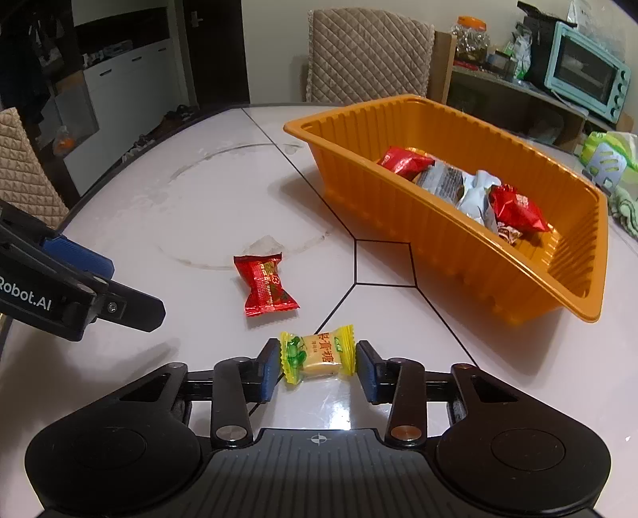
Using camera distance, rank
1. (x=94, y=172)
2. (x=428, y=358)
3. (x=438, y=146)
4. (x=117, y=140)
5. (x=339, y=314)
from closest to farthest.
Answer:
(x=428, y=358), (x=339, y=314), (x=438, y=146), (x=94, y=172), (x=117, y=140)

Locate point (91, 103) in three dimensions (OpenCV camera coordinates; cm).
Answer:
(-155.1, -117.4, 131.7)

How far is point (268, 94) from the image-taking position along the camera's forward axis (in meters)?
1.172

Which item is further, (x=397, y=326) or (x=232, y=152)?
(x=232, y=152)

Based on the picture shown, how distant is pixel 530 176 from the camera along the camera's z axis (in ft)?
0.829

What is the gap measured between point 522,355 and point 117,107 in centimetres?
255.4

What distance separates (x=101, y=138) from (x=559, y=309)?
7.948 ft

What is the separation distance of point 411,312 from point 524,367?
0.094 m

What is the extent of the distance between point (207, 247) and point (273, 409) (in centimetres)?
14.4

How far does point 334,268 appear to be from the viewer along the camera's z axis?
0.220 metres

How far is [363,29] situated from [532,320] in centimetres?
103.1

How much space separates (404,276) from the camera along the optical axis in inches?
8.47

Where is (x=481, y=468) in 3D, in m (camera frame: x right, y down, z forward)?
(0.031, 0.037, 0.042)

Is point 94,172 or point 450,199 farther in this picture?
point 94,172

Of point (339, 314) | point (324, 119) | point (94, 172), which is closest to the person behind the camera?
point (339, 314)

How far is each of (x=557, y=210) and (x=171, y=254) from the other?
388 mm

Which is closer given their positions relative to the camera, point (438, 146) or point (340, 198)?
point (340, 198)

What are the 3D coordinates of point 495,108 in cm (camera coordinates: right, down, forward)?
(80.5, -76.1, 102.7)

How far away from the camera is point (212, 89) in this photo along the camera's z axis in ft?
7.925

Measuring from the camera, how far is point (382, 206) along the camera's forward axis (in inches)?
8.87

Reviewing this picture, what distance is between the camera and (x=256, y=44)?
38.27 inches

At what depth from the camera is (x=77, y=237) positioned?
0.831 feet

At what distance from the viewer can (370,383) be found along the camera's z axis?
0.337 feet
